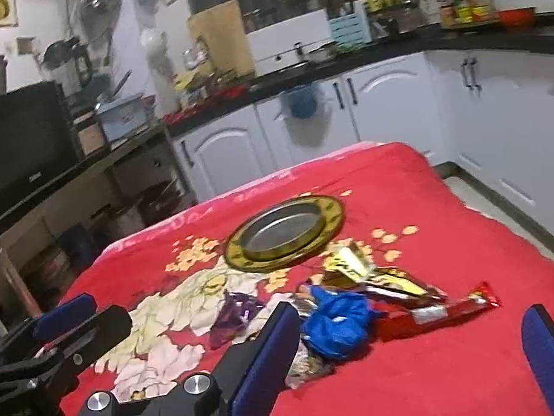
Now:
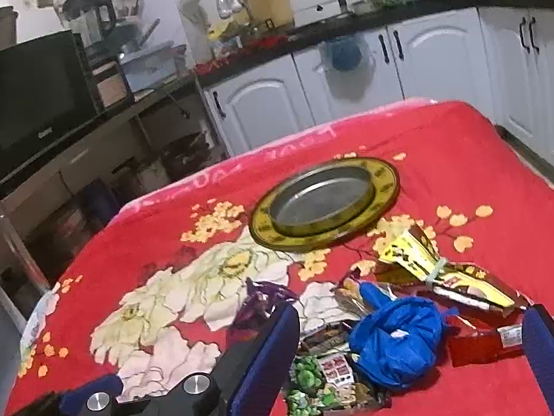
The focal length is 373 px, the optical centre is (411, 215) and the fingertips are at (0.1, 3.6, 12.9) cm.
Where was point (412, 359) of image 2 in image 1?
[348, 334]
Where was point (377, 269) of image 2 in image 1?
[325, 278]
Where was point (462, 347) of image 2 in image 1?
[386, 325]
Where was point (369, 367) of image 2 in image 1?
[317, 343]
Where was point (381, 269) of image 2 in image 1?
[328, 277]
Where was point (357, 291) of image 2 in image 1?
[309, 293]
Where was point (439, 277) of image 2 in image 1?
[370, 279]
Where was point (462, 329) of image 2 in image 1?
[387, 313]
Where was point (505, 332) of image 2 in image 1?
[418, 313]
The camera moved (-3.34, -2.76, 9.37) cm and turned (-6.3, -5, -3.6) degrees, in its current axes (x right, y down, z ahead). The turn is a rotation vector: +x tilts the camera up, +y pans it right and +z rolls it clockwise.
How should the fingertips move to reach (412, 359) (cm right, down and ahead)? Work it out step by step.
Match in image 1: (348, 334)
Lens distortion: small
With the camera's turn undone = (348, 334) rotated by (6.3, 5, 3.6) degrees = (377, 286)
Shift in y = 286 - 359 = -73 px
Pixels from centre = 286 - 215 = 71 px
Depth = (focal length × move down - pixels from centre × move ahead) / shift = (373 × (-2.76) - 71 × 9.37) / (-73) = (-1029.48 - 665.27) / (-73) = -1694.75 / (-73) = 23.2 cm
Right of the camera ≈ 0.1 cm
Down from the camera ≈ 9.5 cm
Offset = (right, down, depth) - fingertips = (0.1, 9.5, 23.2) - (0.1, 3.6, 12.9) = (0.0, 5.9, 10.3) cm
If I closed now, would that point be between the fingertips? no
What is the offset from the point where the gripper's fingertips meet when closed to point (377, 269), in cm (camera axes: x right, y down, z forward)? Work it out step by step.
Match in image 1: (325, 278)
Lens distortion: small
With the camera's turn undone = (325, 278) rotated by (6.3, 5, 3.6) degrees = (357, 231)
Shift in y = 231 - 269 = -38 px
Pixels from centre = 231 - 215 = 16 px
Depth = (focal length × move down - pixels from centre × move ahead) / shift = (373 × (-2.76) - 16 × 9.37) / (-38) = (-1029.48 - 149.92) / (-38) = -1179.4 / (-38) = 31.0 cm
Right of the camera = (x - centre x) × depth / focal length = (377 - 411) × 31.0 / 373 = -2.8 cm
Down from the camera = (y - centre y) × depth / focal length = (269 - 215) × 31.0 / 373 = 4.5 cm
Offset = (right, down, depth) - fingertips = (-2.8, 4.5, 31.0) - (0.1, 3.6, 12.9) = (-2.9, 0.9, 18.1) cm
If I closed now, would that point be between the fingertips? no
